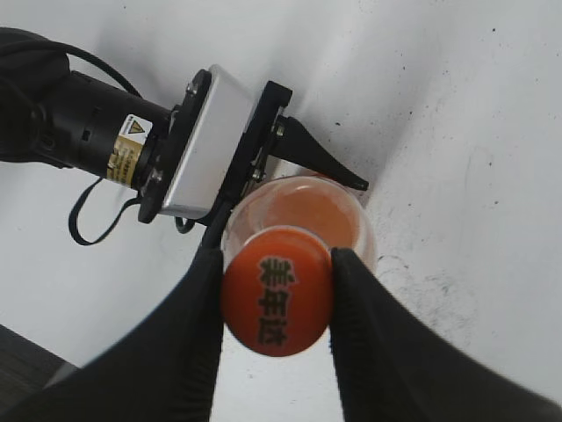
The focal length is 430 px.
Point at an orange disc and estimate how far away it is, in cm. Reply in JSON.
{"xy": [277, 287], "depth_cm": 10.6}
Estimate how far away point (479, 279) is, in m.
0.327
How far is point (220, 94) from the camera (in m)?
0.196
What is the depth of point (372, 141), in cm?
33.1
